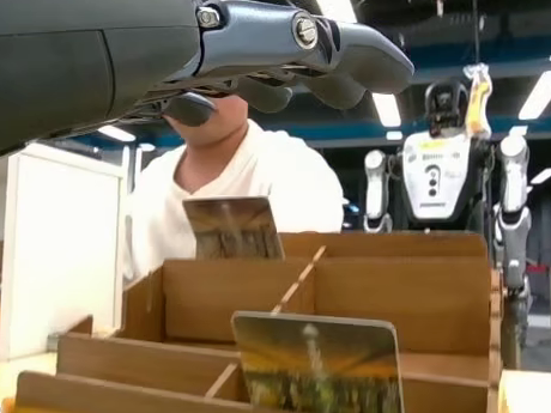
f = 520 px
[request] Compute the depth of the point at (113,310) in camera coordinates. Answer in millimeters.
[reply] It's roughly 702 mm from the lens.
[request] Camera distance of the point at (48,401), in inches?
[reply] The depth is 8.0 in.
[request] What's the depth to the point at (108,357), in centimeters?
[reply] 22.4 cm or so.
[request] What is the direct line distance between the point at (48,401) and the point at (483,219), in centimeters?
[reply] That's roughly 188.8 cm.
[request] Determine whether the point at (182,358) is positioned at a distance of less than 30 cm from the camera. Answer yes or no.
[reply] yes
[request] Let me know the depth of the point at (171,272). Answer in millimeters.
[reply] Maybe 318 mm.
